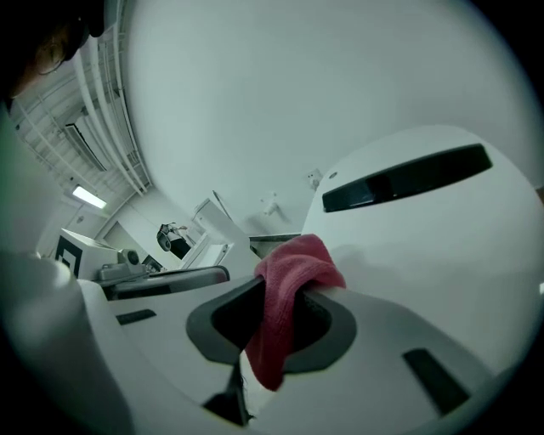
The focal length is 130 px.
The crumpled pink-red terry cloth located at (292, 268) — depth? Answer in a sentence.
The depth of the crumpled pink-red terry cloth located at (292, 268) is 3.4 inches.
Point (232, 142) — depth? Answer in a sentence.
The depth of point (232, 142) is 25.1 inches.
Point (313, 152) — depth? Answer in a sentence.
The depth of point (313, 152) is 18.6 inches.
Point (161, 252) — depth? Answer in a sentence.
The depth of point (161, 252) is 109.4 inches.
Point (216, 181) — depth? Answer in a sentence.
The depth of point (216, 181) is 39.6 inches.
Point (194, 187) — depth? Answer in a sentence.
The depth of point (194, 187) is 52.7 inches.
Depth estimate for point (312, 261), please. Answer in a sentence.
Point (312, 261) has a depth from the camera of 3.4 inches.
